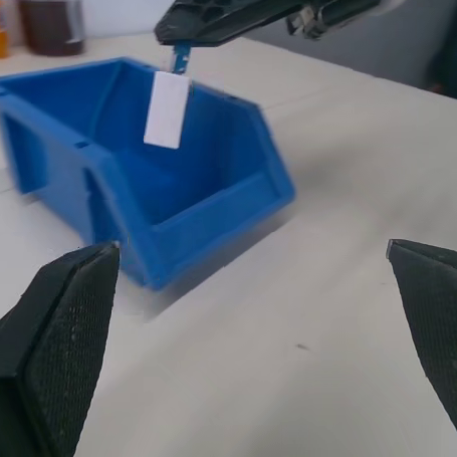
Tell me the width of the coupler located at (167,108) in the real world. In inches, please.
0.7in.
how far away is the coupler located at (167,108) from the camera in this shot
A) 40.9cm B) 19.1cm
B
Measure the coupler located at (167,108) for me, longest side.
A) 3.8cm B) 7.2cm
A
